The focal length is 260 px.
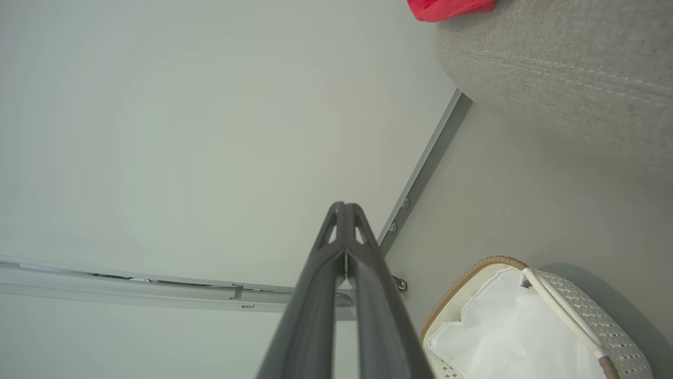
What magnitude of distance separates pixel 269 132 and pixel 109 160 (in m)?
0.366

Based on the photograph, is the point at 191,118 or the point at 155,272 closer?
the point at 191,118

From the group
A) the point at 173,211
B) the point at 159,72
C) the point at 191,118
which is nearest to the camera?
the point at 159,72

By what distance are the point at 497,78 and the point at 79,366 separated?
908mm

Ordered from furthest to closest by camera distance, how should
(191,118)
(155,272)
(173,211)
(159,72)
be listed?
(155,272), (173,211), (191,118), (159,72)

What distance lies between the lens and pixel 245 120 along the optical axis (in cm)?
60.0

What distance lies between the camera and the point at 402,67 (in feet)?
1.948

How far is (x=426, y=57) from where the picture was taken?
0.591 meters

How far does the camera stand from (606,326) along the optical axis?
0.282 m

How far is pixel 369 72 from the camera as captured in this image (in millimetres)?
591

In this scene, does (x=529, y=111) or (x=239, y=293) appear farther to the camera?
(x=239, y=293)

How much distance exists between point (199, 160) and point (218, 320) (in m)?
0.444

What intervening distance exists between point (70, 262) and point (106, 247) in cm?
12.2

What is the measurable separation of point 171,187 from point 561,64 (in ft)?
2.430

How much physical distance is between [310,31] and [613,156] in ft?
1.747

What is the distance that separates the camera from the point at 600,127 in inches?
6.25

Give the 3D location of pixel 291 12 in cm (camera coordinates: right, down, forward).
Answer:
(-9.0, -35.3, 50.9)

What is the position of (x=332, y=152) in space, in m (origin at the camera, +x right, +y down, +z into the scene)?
(-0.009, -0.093, 0.679)

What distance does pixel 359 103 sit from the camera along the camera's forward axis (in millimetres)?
624

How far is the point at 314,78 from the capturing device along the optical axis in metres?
0.579

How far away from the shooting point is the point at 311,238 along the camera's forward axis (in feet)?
2.677

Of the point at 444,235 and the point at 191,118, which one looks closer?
the point at 191,118

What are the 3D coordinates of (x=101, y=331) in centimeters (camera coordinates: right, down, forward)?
(-56.3, 34.4, 58.9)
